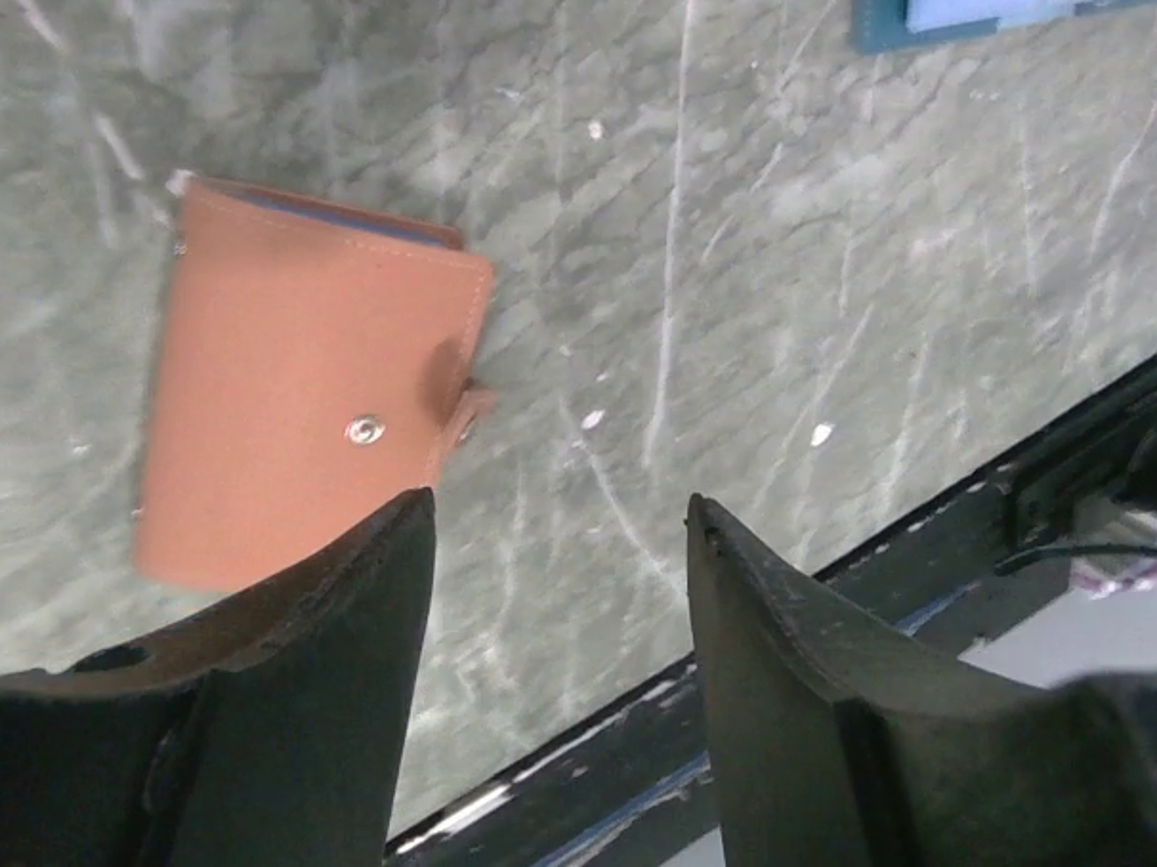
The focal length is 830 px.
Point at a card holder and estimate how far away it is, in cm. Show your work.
Location: (317, 398)
Edges: (155, 376), (468, 425)
Apparent span = sqrt((468 - 155)^2 + (425 - 376)^2) = 317 px
Real span: about 8.2 cm
Depth = focal length * real span / apparent span = 830 * 8.2 / 317 = 21.5 cm
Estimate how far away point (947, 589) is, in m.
0.425
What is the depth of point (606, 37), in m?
0.230
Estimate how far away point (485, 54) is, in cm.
21.8
